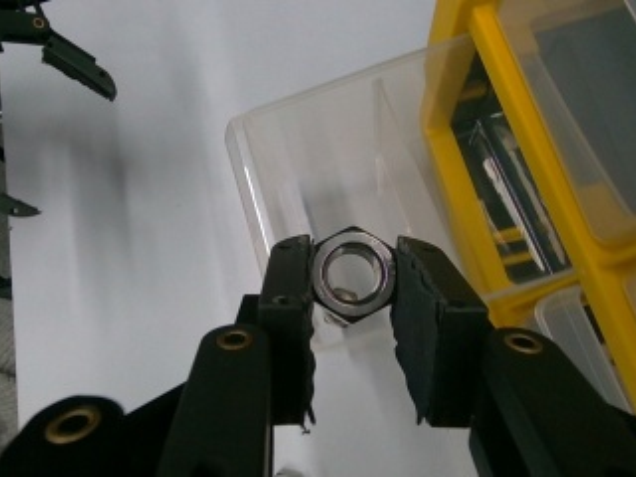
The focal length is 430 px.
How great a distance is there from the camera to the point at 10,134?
1.110ft

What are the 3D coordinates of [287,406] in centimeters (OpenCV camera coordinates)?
(-0.6, 3.0, 7.8)

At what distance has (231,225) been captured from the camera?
30.0cm

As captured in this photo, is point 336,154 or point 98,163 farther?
point 98,163

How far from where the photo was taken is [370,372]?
26.2 centimetres

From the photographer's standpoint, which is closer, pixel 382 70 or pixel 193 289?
pixel 382 70

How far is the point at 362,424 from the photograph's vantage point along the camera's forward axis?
0.833ft

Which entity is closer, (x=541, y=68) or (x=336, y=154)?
(x=541, y=68)

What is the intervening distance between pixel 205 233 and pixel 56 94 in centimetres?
18.4

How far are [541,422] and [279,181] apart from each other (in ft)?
0.82

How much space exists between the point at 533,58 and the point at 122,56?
1.047ft

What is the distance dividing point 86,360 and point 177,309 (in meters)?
0.07

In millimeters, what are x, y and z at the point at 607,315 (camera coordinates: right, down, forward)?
(98, 26, 147)

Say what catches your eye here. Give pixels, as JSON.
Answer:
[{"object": "steel hex nut", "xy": [346, 275]}, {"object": "clear plastic drawer", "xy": [326, 161]}]

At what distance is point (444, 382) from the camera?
0.251 feet

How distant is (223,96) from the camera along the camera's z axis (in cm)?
33.2

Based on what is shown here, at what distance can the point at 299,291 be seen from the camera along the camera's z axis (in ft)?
0.27

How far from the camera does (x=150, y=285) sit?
29.2 cm
